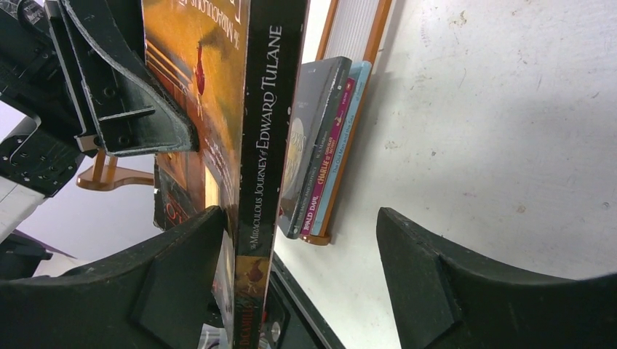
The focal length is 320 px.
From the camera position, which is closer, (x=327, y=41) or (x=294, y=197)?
(x=294, y=197)

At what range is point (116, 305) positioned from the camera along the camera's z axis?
0.064m

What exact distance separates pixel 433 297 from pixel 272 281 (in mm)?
497

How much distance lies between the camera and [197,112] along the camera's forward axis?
0.148 metres

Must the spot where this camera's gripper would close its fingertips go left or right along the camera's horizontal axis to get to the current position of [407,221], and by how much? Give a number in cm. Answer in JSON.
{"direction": "right", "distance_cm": 4.2}

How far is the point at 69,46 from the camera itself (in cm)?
19.3

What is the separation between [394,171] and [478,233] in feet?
0.384

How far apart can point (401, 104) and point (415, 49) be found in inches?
2.41

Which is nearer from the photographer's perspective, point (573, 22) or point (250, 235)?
point (250, 235)

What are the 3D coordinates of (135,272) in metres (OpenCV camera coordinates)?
(-0.040, 0.023, 0.073)

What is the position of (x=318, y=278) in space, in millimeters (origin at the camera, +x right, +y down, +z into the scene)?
(17, 141, 425)

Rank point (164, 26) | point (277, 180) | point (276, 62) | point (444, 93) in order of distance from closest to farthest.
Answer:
point (276, 62)
point (277, 180)
point (164, 26)
point (444, 93)

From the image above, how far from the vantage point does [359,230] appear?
364mm

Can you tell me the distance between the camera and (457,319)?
7.2 cm

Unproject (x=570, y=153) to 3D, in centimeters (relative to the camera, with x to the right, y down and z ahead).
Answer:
(15.8, -1.3, 18.6)

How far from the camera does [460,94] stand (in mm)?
272

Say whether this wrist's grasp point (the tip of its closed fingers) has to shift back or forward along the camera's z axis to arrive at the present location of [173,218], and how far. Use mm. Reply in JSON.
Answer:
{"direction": "forward", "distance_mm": 70}

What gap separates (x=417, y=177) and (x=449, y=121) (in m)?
0.057

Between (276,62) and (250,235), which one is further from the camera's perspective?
(250,235)

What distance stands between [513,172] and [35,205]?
424mm

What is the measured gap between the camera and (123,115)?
0.191 meters

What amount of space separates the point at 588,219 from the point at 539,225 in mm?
25

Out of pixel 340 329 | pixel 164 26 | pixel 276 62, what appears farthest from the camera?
pixel 340 329

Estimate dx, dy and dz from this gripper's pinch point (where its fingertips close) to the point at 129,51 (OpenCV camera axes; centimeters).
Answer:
(-9.7, -8.7, 2.8)

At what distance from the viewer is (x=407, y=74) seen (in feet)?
1.129

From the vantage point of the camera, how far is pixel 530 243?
0.196 metres

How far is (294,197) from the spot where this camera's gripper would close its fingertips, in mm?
234
